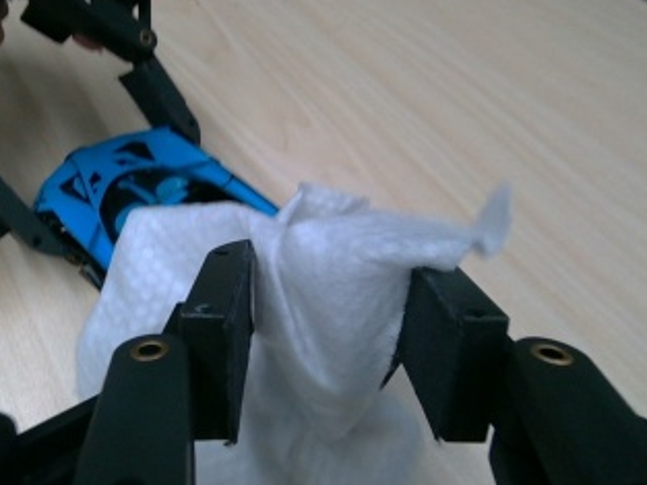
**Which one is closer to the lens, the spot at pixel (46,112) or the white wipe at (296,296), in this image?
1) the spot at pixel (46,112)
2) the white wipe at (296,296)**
2

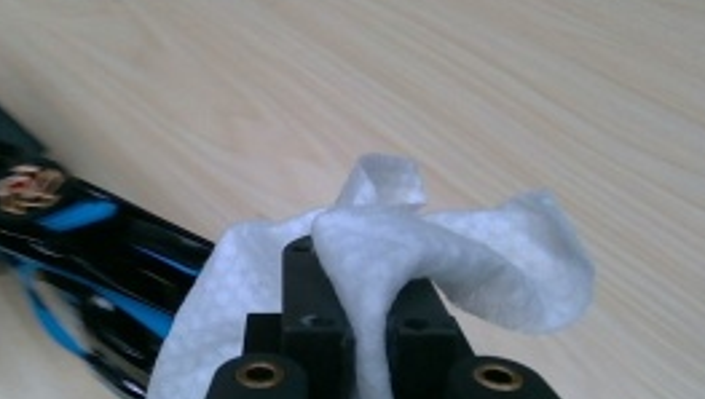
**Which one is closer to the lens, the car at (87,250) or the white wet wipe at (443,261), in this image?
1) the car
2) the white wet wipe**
2

